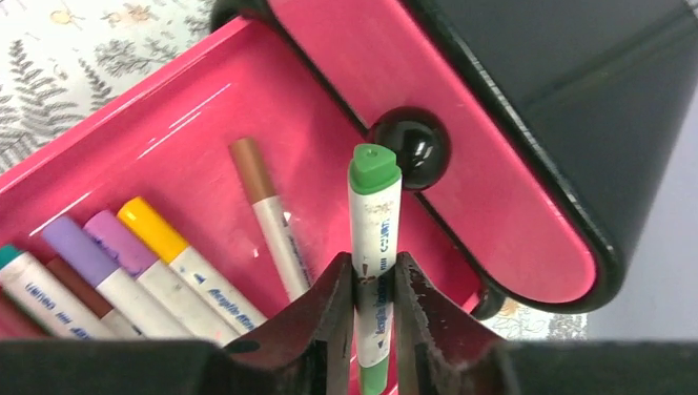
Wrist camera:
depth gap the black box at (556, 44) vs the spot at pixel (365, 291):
3 cm.
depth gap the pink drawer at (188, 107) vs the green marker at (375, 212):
10 cm.
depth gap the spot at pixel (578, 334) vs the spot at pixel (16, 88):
15 cm.
